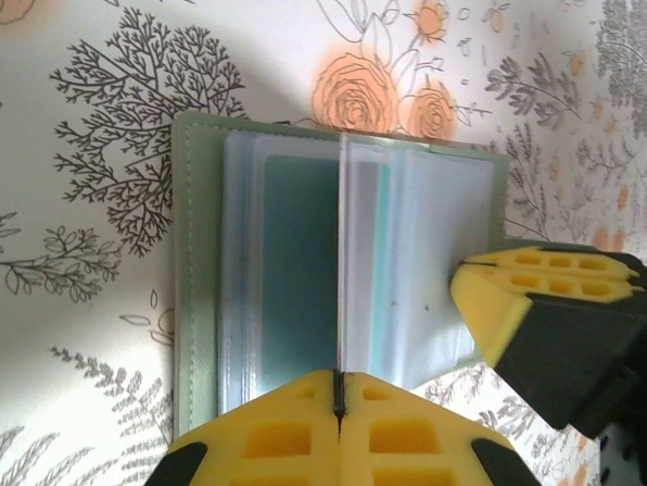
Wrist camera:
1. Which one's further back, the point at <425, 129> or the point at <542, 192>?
Probably the point at <542, 192>.
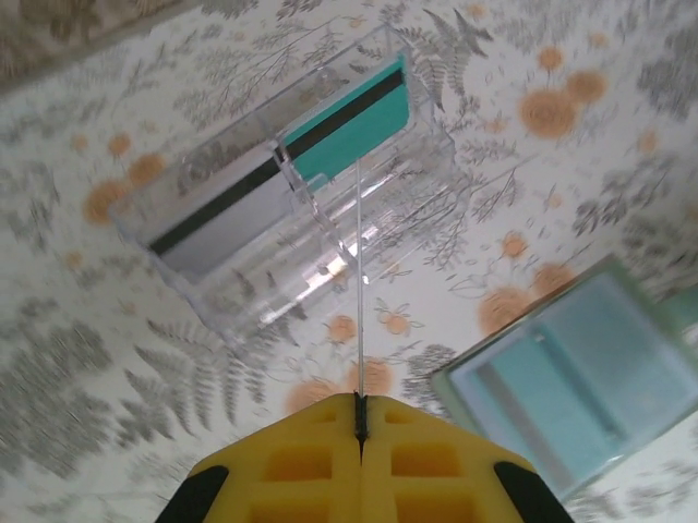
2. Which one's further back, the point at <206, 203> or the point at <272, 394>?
Probably the point at <272, 394>.
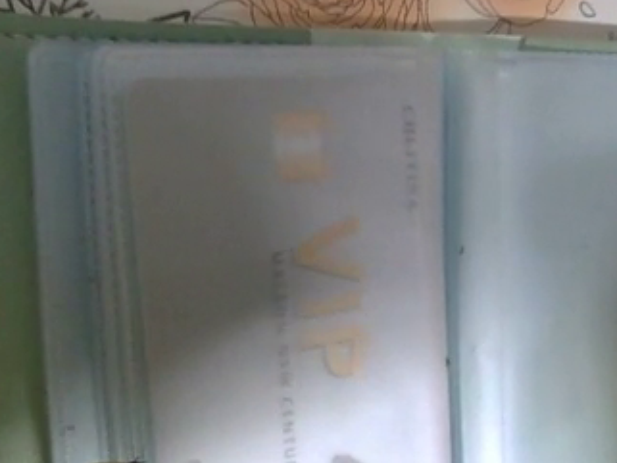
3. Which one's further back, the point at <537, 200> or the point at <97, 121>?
Probably the point at <537, 200>.
